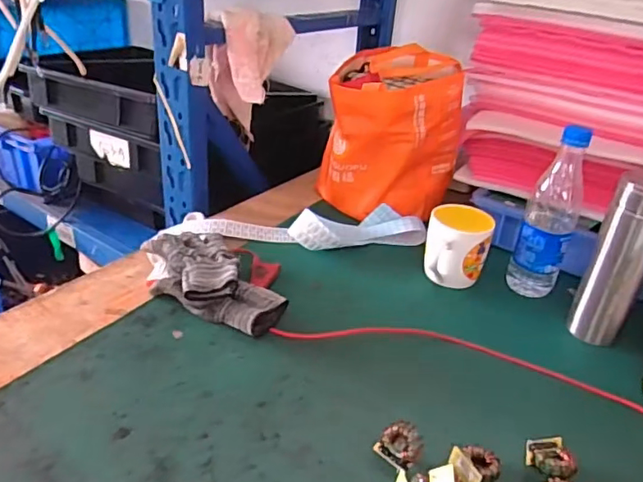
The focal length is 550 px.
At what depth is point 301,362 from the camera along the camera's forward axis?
22.89 inches

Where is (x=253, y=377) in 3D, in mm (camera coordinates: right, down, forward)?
(-70, 140, 560)

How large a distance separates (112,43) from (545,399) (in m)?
1.58

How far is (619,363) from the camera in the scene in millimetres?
635

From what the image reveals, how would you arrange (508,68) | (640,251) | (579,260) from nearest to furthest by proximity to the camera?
(640,251), (579,260), (508,68)

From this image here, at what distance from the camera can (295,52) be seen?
1291 mm

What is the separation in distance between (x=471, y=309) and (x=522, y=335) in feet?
0.23

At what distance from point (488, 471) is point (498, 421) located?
58mm

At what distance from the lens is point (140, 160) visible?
99.2 centimetres

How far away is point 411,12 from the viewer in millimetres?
1167

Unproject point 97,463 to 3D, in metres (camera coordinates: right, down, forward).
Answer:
(-0.189, 0.188, 0.460)

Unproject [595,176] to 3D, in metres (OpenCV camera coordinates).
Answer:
(0.399, -0.094, 0.795)

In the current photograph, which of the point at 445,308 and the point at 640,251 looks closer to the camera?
the point at 640,251

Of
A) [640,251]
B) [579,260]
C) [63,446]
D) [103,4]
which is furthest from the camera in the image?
[103,4]

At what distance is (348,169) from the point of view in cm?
84.3

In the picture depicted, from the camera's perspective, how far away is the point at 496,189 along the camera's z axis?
2.791 ft

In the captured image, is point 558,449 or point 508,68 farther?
point 508,68

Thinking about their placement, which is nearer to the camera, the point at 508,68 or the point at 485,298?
the point at 485,298

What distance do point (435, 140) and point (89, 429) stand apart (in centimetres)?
60.0

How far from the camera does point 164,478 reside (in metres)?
0.46

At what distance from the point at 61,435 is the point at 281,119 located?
3.250 ft

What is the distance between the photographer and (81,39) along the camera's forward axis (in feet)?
5.15

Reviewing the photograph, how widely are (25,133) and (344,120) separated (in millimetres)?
856
